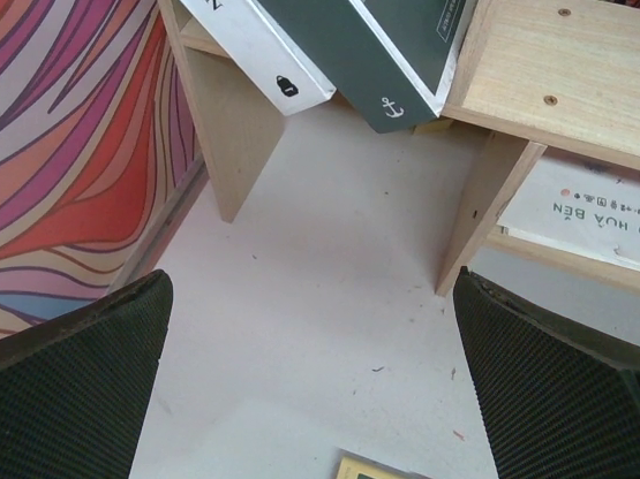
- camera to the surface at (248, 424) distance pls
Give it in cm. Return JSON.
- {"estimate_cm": 41.3}
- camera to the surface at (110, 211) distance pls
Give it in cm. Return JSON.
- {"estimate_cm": 48.4}
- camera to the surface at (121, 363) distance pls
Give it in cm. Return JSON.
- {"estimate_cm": 11.1}
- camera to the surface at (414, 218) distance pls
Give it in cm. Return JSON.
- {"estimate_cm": 52.8}
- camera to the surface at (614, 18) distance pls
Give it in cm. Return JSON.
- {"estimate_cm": 31.4}
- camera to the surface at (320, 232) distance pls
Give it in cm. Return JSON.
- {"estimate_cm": 51.6}
